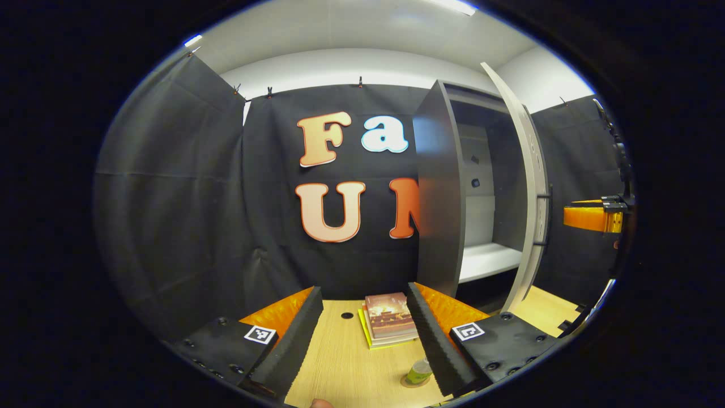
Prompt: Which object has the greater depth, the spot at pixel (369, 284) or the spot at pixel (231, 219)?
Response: The spot at pixel (369, 284).

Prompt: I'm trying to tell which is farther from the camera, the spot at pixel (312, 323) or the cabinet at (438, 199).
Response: The cabinet at (438, 199).

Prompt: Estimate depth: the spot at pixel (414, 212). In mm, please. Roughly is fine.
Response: 848 millimeters.

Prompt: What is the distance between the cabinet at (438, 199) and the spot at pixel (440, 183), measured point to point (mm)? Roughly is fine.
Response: 57 millimeters.

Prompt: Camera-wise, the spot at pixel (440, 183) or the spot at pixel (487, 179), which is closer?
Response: The spot at pixel (440, 183).

